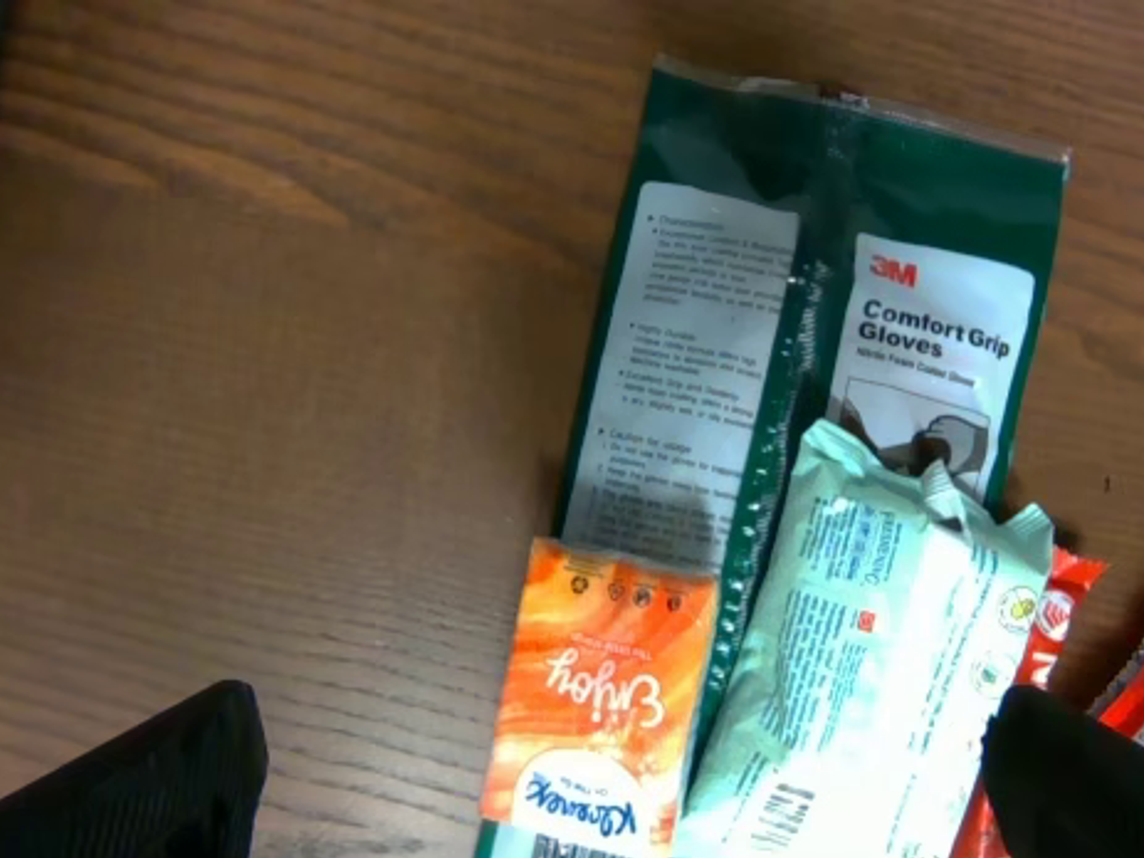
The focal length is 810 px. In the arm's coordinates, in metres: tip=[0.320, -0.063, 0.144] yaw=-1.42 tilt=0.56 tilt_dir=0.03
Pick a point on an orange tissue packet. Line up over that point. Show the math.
Orange tissue packet: pixel (604, 678)
Where the gripper would land: (582, 621)
Error right in the picture ≈ 0.006 m
Error up in the picture ≈ -0.014 m
Picture right, in the arm's axes = (cos(yaw), sin(yaw)) = (cos(-1.42), sin(-1.42)) = (0.150, -0.989)
Picture up, in the arm's axes = (-sin(yaw), cos(yaw)) = (0.989, 0.150)
Move = error right × picture right + error up × picture up = 0.006 × (0.150, -0.989) + (-0.014) × (0.989, 0.150) = (-0.013, -0.008) m
New position = tip + move = (0.320, -0.063) + (-0.013, -0.008) = (0.307, -0.071) m
Length of the move = √((-0.013)² + (-0.008)²) = 0.015 m
Lined up already (within 0.02 m)? 0.015 < 0.02, so yes
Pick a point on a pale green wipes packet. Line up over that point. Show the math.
Pale green wipes packet: pixel (900, 589)
Where the gripper would land: (582, 621)
Error right in the picture ≈ 0.083 m
Error up in the picture ≈ 0.009 m
Picture right, in the arm's axes = (cos(yaw), sin(yaw)) = (cos(-1.42), sin(-1.42)) = (0.150, -0.989)
Picture up, in the arm's axes = (-sin(yaw), cos(yaw)) = (0.989, 0.150)
Move = error right × picture right + error up × picture up = 0.083 × (0.150, -0.989) + 0.009 × (0.989, 0.150) = (0.021, -0.081) m
New position = tip + move = (0.320, -0.063) + (0.021, -0.081) = (0.341, -0.144) m
Length of the move = √(0.021² + (-0.081)²) = 0.084 m
Lined up already (within 0.02 m)? 0.084 ≥ 0.02, so no
